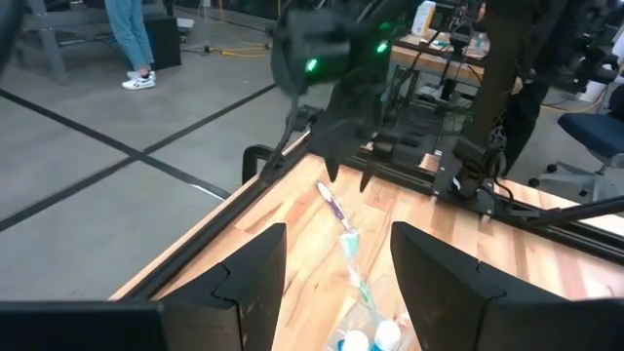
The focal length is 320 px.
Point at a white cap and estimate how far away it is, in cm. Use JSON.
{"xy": [388, 331], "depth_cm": 31.9}
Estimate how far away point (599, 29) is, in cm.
148.8
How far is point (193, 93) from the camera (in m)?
3.083
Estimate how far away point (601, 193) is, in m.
2.160
